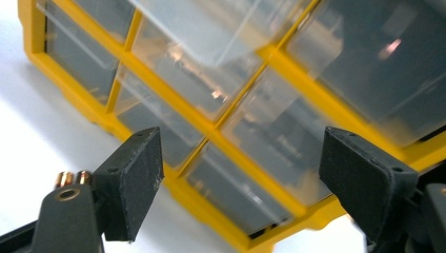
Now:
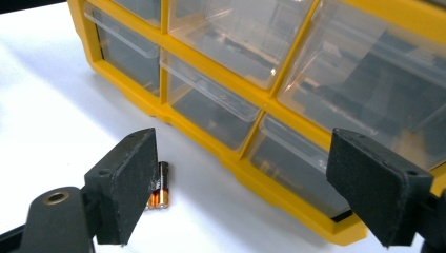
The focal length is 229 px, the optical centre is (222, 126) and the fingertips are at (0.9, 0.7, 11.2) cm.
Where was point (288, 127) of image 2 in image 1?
[225, 155]
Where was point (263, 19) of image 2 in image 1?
[219, 63]
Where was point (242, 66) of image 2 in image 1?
[195, 97]
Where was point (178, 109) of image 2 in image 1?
[123, 120]
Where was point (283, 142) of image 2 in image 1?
[219, 168]
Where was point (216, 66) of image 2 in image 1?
[171, 91]
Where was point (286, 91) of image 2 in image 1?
[229, 125]
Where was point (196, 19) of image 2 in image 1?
[158, 43]
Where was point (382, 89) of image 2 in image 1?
[296, 134]
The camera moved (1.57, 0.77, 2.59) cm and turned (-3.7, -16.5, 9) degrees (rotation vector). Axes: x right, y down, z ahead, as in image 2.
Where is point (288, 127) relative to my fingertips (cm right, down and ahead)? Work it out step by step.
In image 1: (225, 155)
Lens distortion: small
Without the rotation = (225, 155) rotated by (3.7, 16.5, -9) degrees = (296, 135)
Parallax in x = 296 - 288 = 8 px, too small to triangulate
Depth by eye ≈ 19.1 cm
Right of the camera = (x - centre x) · depth / focal length = (288 - 222) · 19.1 / 229 = 5.5 cm
Down from the camera = (y - centre y) · depth / focal length = (127 - 126) · 19.1 / 229 = 0.1 cm
From the fingertips = (right, down, depth) - fingertips = (5.5, 0.1, 19.1) - (0.9, 0.7, 11.2) = (4.6, -0.6, 7.9) cm
Between the fingers? no
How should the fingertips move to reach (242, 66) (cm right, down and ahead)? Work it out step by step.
In image 1: (195, 97)
Lens distortion: small
Without the rotation = (195, 97) rotated by (3.7, 16.5, -9) degrees = (256, 81)
Parallax in y = 81 - 66 = 15 px
Pixels from centre = 81 - 126 = -45 px
Depth = (focal length · move down - pixels from centre · move ahead) / parallax = (229 · 0.77 - (-45) · 2.59) / 15 = (176.33 - (-116.55)) / 15 = 292.88 / 15 = 19.5 cm
Right of the camera = (x - centre x) · depth / focal length = (242 - 222) · 19.5 / 229 = 1.7 cm
Down from the camera = (y - centre y) · depth / focal length = (66 - 126) · 19.5 / 229 = -5.1 cm
From the fingertips = (right, down, depth) - fingertips = (1.7, -5.1, 19.5) - (0.9, 0.7, 11.2) = (0.8, -5.8, 8.3) cm
Between the fingers? no
